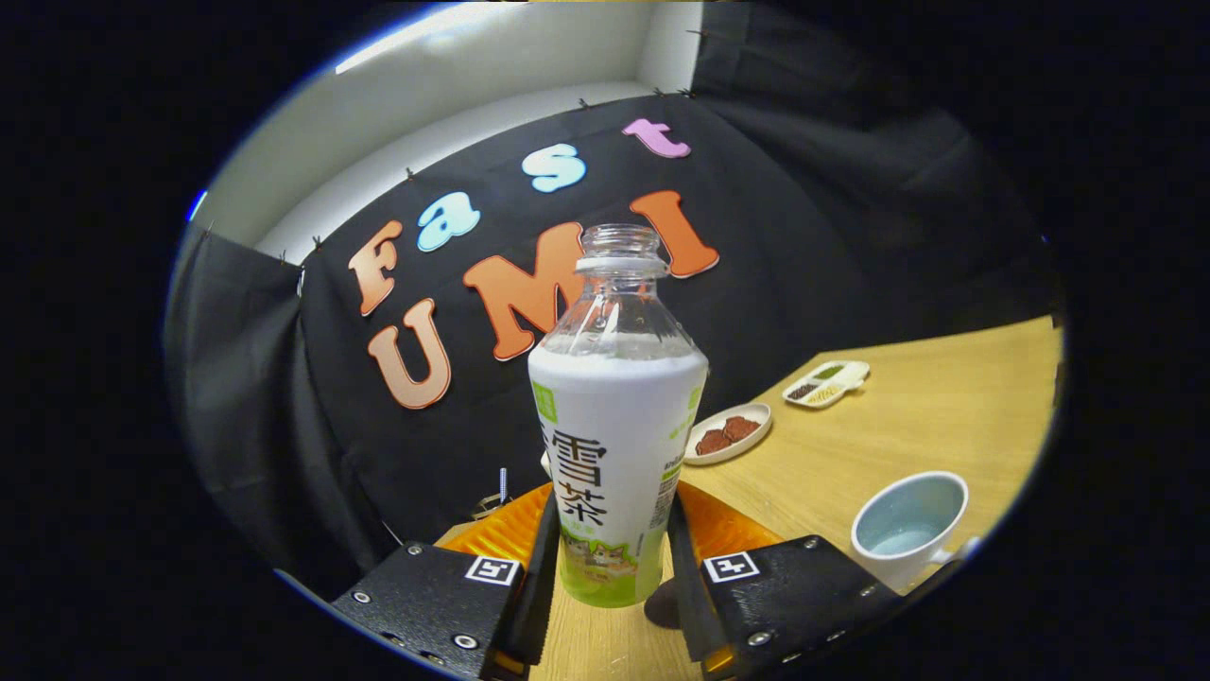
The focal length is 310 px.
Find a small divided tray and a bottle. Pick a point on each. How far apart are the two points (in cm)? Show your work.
Small divided tray: pixel (825, 383), depth: about 49.9 cm
Bottle: pixel (613, 445), depth: about 8.6 cm
Gap across the image: about 41.6 cm
Depth gap = 49.9 - 8.6 = 41.3 cm
Distance = sqrt(gap across the image^2 + depth gap^2) = sqrt(41.6^2 + 41.3^2) = 58.6 cm
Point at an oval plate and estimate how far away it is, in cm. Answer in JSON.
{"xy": [728, 434], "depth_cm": 52.0}
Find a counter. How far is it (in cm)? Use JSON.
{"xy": [850, 454], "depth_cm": 28.0}
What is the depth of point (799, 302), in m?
0.765
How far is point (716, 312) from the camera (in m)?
0.748
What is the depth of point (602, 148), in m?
0.823
